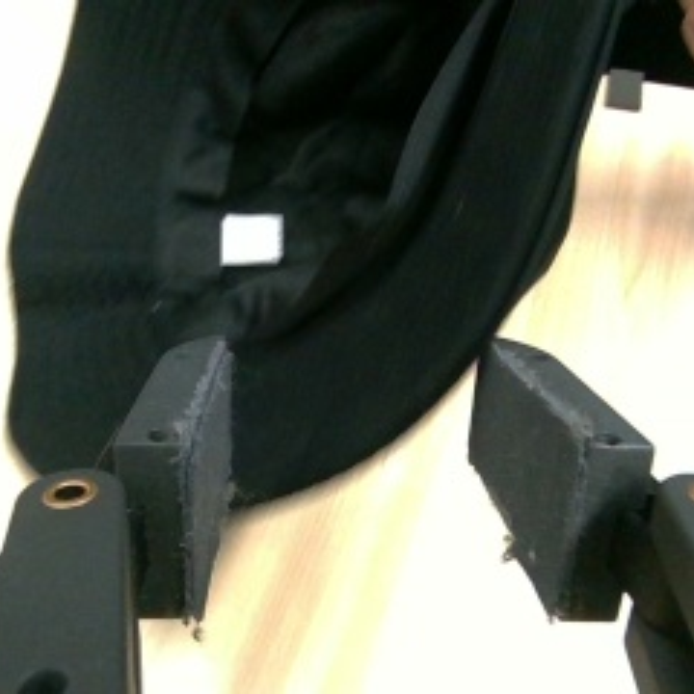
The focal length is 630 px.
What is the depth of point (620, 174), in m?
0.35
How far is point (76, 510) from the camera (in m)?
0.07
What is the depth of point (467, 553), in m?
0.21
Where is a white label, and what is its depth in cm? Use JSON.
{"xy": [253, 241], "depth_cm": 30.2}
